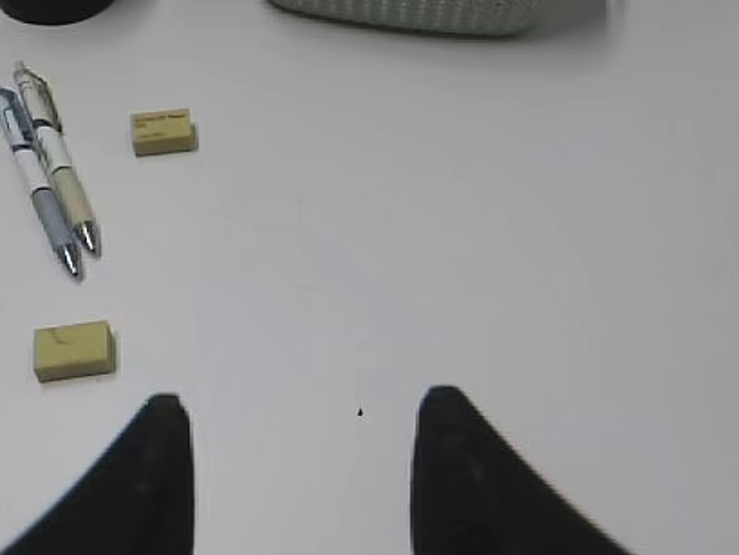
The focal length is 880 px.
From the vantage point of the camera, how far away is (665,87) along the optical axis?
1.631ft

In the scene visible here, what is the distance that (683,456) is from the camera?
1.203ft

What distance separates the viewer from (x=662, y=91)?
19.49 inches

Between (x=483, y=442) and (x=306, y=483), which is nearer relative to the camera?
(x=483, y=442)

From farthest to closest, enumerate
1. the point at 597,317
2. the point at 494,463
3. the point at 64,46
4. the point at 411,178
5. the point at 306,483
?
the point at 64,46 → the point at 411,178 → the point at 597,317 → the point at 306,483 → the point at 494,463

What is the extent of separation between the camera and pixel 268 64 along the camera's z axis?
0.493 meters

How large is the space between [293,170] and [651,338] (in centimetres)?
18.7

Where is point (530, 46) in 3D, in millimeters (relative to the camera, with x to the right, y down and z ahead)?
(91, -132, 513)

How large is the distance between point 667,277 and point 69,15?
0.352 meters

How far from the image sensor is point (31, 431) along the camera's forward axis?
0.355 metres

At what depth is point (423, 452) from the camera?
0.111 m

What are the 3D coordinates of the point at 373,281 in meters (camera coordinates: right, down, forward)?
(0.002, 0.002, 0.409)

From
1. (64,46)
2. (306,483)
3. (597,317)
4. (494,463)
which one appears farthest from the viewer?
(64,46)

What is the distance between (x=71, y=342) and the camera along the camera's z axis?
36.7cm

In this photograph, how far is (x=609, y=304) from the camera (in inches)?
16.07

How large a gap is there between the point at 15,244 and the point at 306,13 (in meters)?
0.221

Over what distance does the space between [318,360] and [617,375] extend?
0.418ft

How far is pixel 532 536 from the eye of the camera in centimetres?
8.5

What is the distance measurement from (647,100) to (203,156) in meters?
0.240

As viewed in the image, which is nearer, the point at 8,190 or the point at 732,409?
the point at 732,409

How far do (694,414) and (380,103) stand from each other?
22.2cm

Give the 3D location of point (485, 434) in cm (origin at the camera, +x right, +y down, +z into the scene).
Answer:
(1.4, 1.9, 10.5)

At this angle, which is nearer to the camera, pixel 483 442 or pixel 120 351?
pixel 483 442
